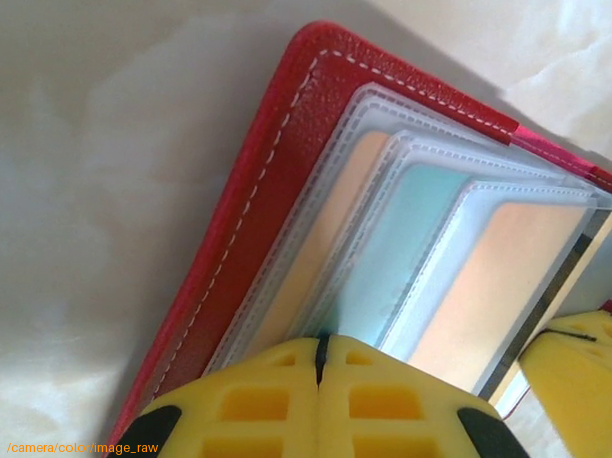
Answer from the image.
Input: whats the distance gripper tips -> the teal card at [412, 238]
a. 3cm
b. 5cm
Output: a
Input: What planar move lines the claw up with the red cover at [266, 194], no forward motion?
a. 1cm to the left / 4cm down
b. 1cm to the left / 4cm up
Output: b
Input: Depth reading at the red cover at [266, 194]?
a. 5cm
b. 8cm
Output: b
